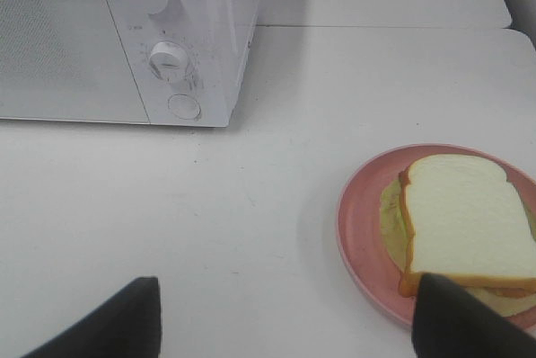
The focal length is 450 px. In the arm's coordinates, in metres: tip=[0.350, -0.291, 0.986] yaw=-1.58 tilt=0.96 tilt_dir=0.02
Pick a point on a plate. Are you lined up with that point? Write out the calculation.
Plate: pixel (370, 264)
Where the gripper would land if lowered straight down: below the image
Gap right in the image ≈ 0.074 m
Gap up in the image ≈ 0.135 m
Image right, in the arm's axes = (cos(yaw), sin(yaw)) = (cos(-1.58), sin(-1.58)) = (-0.009, -1.000)
Image up, in the arm's axes = (-sin(yaw), cos(yaw)) = (1.000, -0.009)
Move = gap right × image right + gap up × image up = 0.074 × (-0.009, -1.000) + 0.135 × (1.000, -0.009) = (0.134, -0.075) m
Target = tip + move = (0.350, -0.291) + (0.134, -0.075) = (0.484, -0.366) m
Distance to move = √(0.134² + (-0.075)²) = 0.154 m
Lined up (within 0.02 m)? 0.154 ≥ 0.02, so no
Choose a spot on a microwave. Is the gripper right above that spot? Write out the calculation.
Microwave: pixel (117, 58)
Where the gripper would land if lowered straight down: below the image
Gap right in the image ≈ -0.174 m
Gap up in the image ≈ 0.330 m
Image right, in the arm's axes = (cos(yaw), sin(yaw)) = (cos(-1.58), sin(-1.58)) = (-0.009, -1.000)
Image up, in the arm's axes = (-sin(yaw), cos(yaw)) = (1.000, -0.009)
Move = gap right × image right + gap up × image up = -0.174 × (-0.009, -1.000) + 0.330 × (1.000, -0.009) = (0.332, 0.171) m
Target = tip + move = (0.350, -0.291) + (0.332, 0.171) = (0.682, -0.120) m
Distance to move = √(0.332² + 0.171²) = 0.373 m
Lined up (within 0.02 m)? 0.373 ≥ 0.02, so no
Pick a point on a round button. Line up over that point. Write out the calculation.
Round button: pixel (182, 105)
Where the gripper would land if lowered straight down: below the image
Gap right in the image ≈ -0.118 m
Gap up in the image ≈ 0.319 m
Image right, in the arm's axes = (cos(yaw), sin(yaw)) = (cos(-1.58), sin(-1.58)) = (-0.009, -1.000)
Image up, in the arm's axes = (-sin(yaw), cos(yaw)) = (1.000, -0.009)
Move = gap right × image right + gap up × image up = -0.118 × (-0.009, -1.000) + 0.319 × (1.000, -0.009) = (0.320, 0.115) m
Target = tip + move = (0.350, -0.291) + (0.320, 0.115) = (0.670, -0.176) m
Distance to move = √(0.320² + 0.115²) = 0.340 m
Already lined up (within 0.02 m)? 0.340 ≥ 0.02, so no
